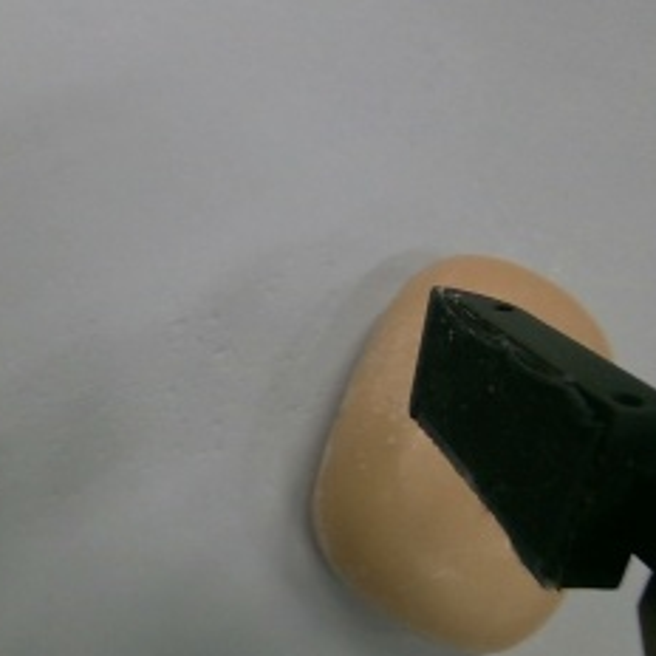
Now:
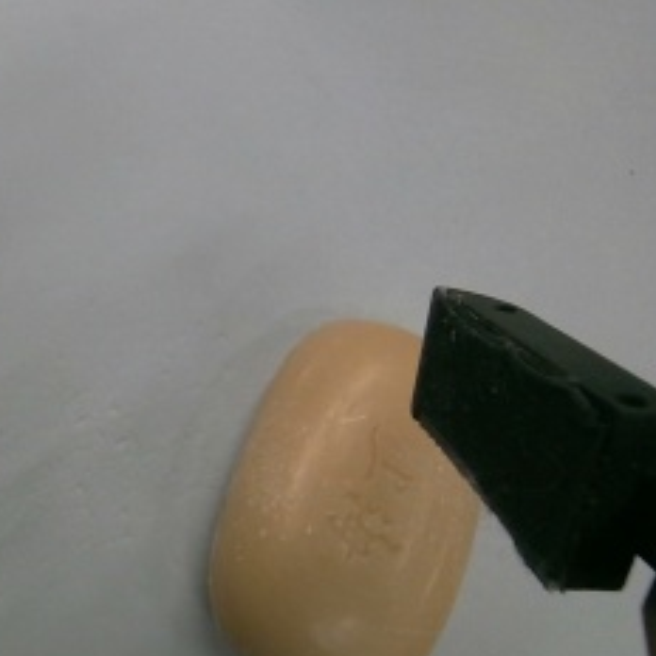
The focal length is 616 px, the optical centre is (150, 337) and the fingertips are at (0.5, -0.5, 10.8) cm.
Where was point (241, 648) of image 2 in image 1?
[350, 569]
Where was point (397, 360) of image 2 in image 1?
[528, 295]
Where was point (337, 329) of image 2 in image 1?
[457, 265]
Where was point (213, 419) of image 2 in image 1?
[317, 343]
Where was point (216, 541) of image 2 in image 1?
[326, 455]
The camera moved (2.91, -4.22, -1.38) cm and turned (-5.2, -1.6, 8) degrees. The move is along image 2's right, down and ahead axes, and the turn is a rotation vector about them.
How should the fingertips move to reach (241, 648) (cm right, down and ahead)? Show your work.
In image 1: (350, 569)
Lens distortion: small
With the camera's turn undone = (350, 569) rotated by (5.2, 1.6, -8) degrees = (389, 479)
Disparity in y = 479 - 648 = -169 px
Pixels from centre = 479 - 337 = 142 px
Depth = (focal length × move down - pixels from centre × move ahead) / disparity = (616 × (-4.22) - 142 × (-1.38)) / (-169) = (-2599.52 - (-195.96)) / (-169) = -2403.56 / (-169) = 14.2 cm
Right of the camera = (x - centre x) × depth / focal length = (241 - 150) × 14.2 / 616 = 2.1 cm
Down from the camera = (y - centre y) × depth / focal length = (648 - 337) × 14.2 / 616 = 7.2 cm
Offset = (right, down, depth) - fingertips = (2.1, 7.2, 14.2) - (0.5, -0.5, 10.8) = (1.6, 7.7, 3.4) cm
Is that point where the fingertips would close? no
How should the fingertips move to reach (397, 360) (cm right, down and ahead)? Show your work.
In image 1: (528, 295)
Lens distortion: small
With the camera's turn undone = (528, 295) rotated by (5.2, 1.6, -8) degrees = (544, 182)
Disparity in y = 182 - 360 = -178 px
Pixels from centre = 182 - 337 = -155 px
Depth = (focal length × move down - pixels from centre × move ahead) / disparity = (616 × (-4.22) - (-155) × (-1.38)) / (-178) = (-2599.52 - 213.9) / (-178) = -2813.42 / (-178) = 15.8 cm
Right of the camera = (x - centre x) × depth / focal length = (397 - 150) × 15.8 / 616 = 6.3 cm
Down from the camera = (y - centre y) × depth / focal length = (360 - 337) × 15.8 / 616 = 0.6 cm
Offset = (right, down, depth) - fingertips = (6.3, 0.6, 15.8) - (0.5, -0.5, 10.8) = (5.8, 1.1, 5.0) cm
Is that point where the fingertips would close? no
